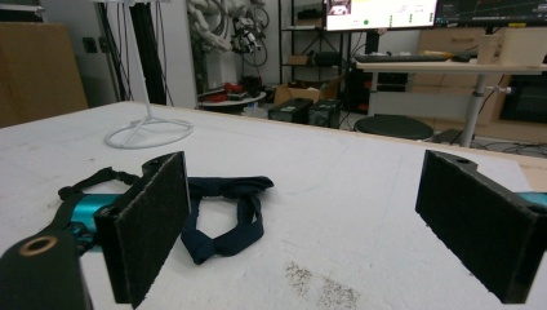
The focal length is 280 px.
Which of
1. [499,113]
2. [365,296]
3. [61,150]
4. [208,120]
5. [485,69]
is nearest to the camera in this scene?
[365,296]

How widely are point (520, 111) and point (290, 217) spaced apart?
96.84 inches

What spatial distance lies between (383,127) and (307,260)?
1.05 meters

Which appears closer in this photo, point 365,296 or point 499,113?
point 365,296

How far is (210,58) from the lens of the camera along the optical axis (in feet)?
10.00

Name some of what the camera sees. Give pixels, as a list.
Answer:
- bow ties [222, 213]

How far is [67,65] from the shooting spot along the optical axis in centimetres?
178.0

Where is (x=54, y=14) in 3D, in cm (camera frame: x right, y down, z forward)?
(-157.1, -100.6, 199.5)

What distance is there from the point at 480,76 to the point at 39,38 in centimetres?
252.2

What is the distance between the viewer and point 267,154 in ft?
1.24

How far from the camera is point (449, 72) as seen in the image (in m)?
1.23

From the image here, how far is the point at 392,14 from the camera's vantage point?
4.936ft

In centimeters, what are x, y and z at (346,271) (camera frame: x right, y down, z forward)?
(5.0, 8.0, 19.1)

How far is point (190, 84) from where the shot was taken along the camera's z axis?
97.13 inches

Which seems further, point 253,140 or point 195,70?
point 195,70

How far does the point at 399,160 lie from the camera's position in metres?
0.35

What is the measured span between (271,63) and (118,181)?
10.991 ft

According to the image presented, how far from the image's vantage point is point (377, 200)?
10.59 inches
